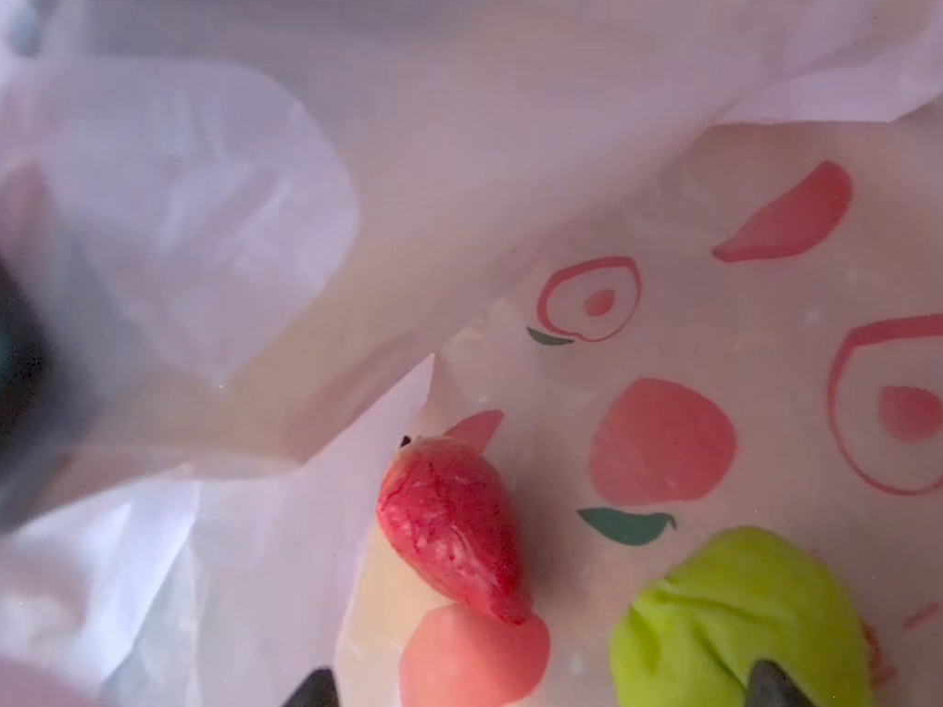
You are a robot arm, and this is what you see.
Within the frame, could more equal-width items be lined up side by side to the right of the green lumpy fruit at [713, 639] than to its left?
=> No
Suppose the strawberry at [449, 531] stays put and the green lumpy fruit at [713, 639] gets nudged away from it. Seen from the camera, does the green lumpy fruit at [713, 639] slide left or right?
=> Right
